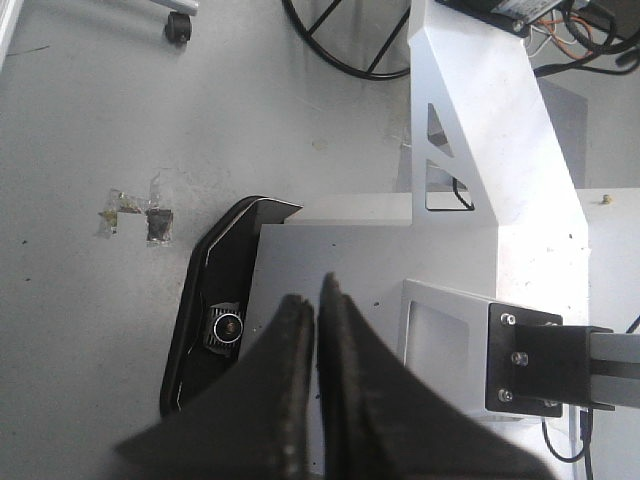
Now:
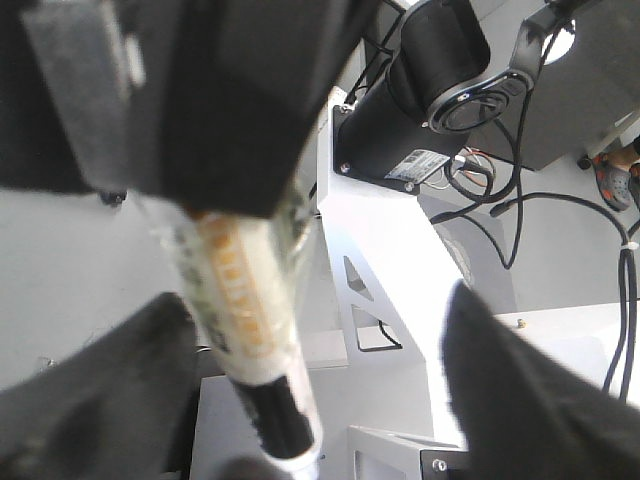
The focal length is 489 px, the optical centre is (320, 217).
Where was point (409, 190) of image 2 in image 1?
[517, 30]
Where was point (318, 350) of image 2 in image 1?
[379, 210]
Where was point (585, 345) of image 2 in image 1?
out of view
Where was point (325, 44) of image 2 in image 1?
moved
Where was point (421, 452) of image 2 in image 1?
[490, 305]
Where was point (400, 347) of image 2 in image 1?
[472, 210]
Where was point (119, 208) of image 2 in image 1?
[184, 48]
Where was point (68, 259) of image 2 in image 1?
[135, 97]
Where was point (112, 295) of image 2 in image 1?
[177, 137]
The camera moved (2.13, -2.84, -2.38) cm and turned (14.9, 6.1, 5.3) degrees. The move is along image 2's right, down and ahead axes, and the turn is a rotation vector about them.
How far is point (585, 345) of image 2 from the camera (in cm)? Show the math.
Same point in image 1: out of view, so can't triangulate
Depth by eye ≈ 58.8 cm
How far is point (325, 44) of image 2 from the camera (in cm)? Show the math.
Same point in image 1: it moved, so can't triangulate
Depth by eye ≈ 6.0 cm
